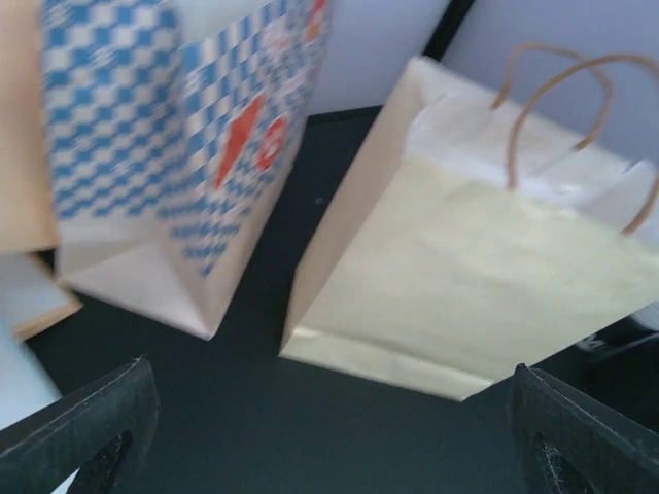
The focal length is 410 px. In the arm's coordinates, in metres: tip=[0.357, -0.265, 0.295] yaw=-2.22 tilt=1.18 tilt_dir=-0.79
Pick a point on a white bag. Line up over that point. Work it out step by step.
White bag: at (440, 278)
Where the gripper would land: below the picture
Gap right in the picture: about 0.107 m
Gap up in the picture: about 0.127 m
Picture right, in the arm's axes = (cos(yaw), sin(yaw)) = (cos(-2.22), sin(-2.22)) = (-0.605, -0.797)
Picture up, in the arm's axes = (-sin(yaw), cos(yaw)) = (0.797, -0.605)
Move = gap right * picture right + gap up * picture up = 0.107 * (-0.605, -0.797) + 0.127 * (0.797, -0.605) = (0.036, -0.162) m
New position = tip + move = (0.357, -0.265) + (0.036, -0.162) = (0.393, -0.427) m
Length of the move = sqrt(0.036^2 + (-0.162)^2) = 0.166 m
Lined up before the move (within 0.02 m)? 0.166 >= 0.02, so no
